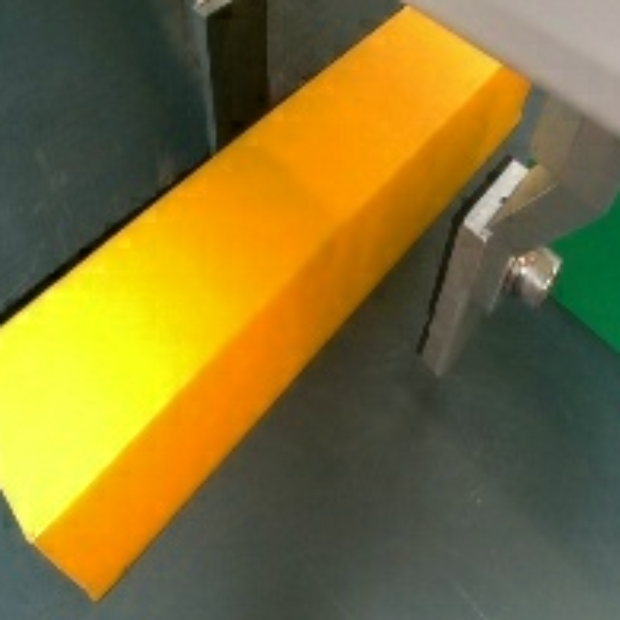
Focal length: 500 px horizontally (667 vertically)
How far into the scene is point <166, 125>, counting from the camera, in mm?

167 millimeters

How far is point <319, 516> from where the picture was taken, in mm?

128 millimeters

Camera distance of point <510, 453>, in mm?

139 millimeters

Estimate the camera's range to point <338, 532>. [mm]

126 millimeters

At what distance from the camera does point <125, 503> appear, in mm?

105 millimeters

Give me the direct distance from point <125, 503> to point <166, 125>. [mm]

100 millimeters

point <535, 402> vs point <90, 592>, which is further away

point <535, 402>

